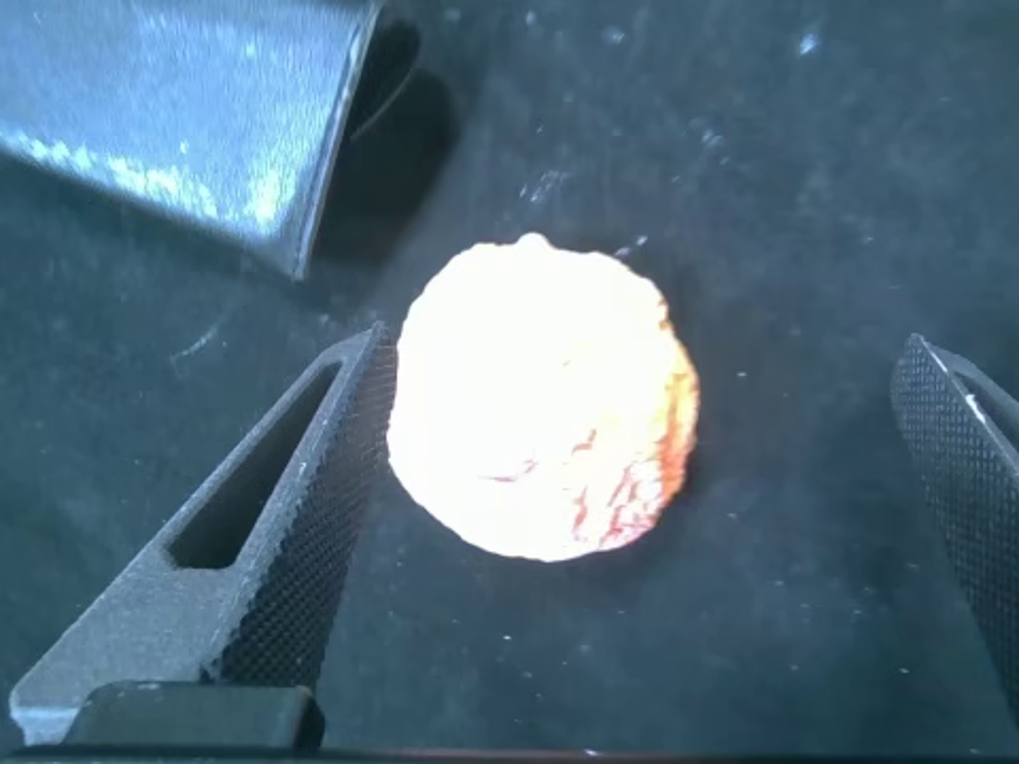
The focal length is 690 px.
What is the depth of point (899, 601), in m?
0.19
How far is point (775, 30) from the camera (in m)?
0.18
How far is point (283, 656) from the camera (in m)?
0.08
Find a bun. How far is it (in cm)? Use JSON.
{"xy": [544, 404], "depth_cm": 14.1}
